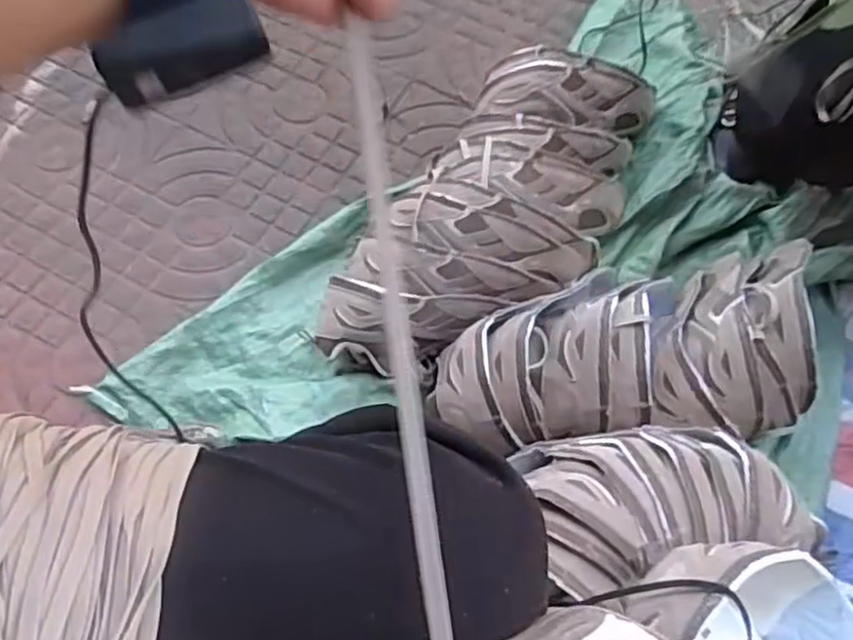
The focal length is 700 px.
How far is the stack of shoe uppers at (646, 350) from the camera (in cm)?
75.1
